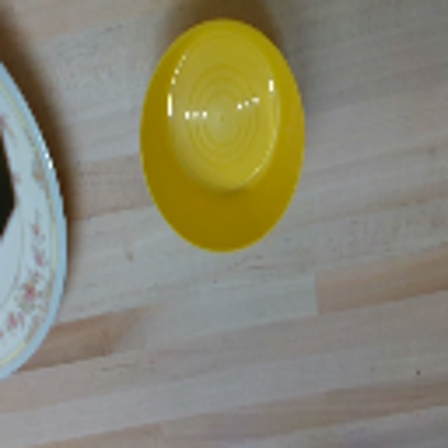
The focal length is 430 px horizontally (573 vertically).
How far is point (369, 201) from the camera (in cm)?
37.3
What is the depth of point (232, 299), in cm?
40.4
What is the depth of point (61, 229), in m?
0.37
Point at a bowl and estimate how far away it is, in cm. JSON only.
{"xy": [222, 134], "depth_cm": 35.5}
